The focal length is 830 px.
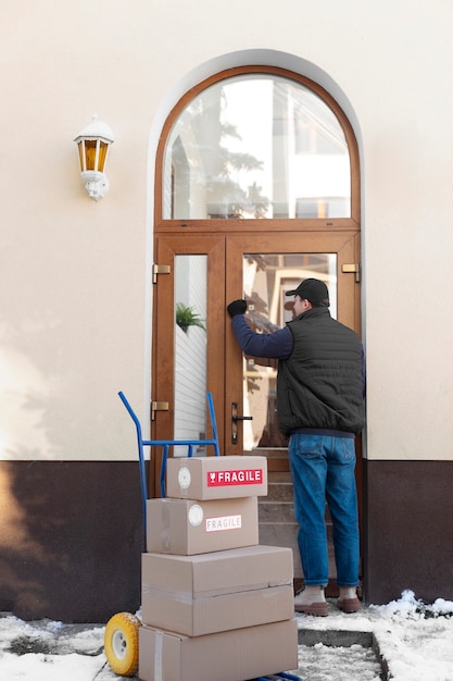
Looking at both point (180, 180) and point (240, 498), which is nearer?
point (240, 498)

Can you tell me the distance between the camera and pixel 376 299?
4.93 meters

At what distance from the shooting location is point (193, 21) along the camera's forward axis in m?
5.13

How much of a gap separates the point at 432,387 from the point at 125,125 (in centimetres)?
245

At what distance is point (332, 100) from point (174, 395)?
84.3 inches

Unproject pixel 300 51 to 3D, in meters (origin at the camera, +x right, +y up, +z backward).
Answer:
(0.46, 1.78, -5.11)

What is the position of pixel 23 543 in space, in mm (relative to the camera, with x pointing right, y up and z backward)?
(-1196, -1192, -4867)

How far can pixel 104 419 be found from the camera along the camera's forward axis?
4918mm

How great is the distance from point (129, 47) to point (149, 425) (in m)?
2.35

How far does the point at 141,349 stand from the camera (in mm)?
4934

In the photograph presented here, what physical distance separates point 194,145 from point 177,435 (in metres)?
1.88

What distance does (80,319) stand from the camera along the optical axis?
16.4 feet

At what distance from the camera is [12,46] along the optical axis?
5.18 m

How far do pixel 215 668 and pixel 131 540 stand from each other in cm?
155

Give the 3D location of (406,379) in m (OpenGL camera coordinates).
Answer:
(1.06, -0.23, -4.88)

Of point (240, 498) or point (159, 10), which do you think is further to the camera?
point (159, 10)

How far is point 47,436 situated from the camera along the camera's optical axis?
4934mm

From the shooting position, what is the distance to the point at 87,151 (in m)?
4.89

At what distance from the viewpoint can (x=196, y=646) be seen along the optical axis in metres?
3.36

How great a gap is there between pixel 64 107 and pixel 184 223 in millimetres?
1026
